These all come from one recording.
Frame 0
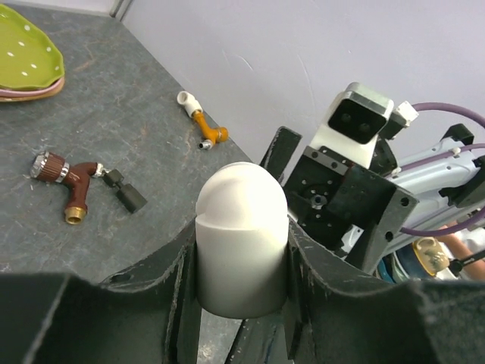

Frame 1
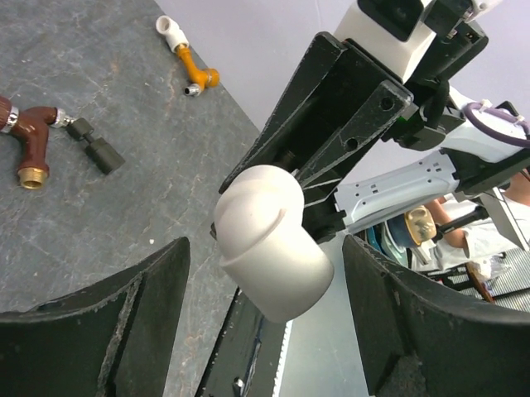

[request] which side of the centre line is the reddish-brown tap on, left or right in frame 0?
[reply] left
